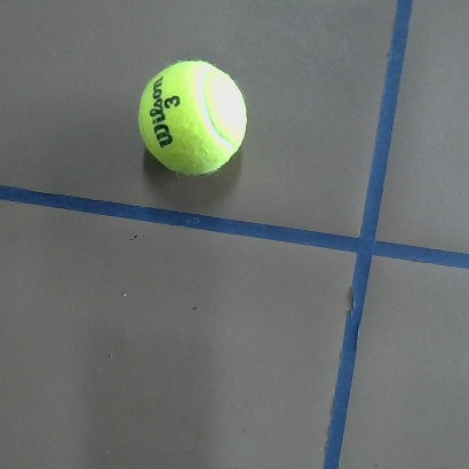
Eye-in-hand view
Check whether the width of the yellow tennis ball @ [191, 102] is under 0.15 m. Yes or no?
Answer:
Yes.
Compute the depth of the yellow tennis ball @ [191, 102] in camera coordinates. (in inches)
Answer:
11.8 in.
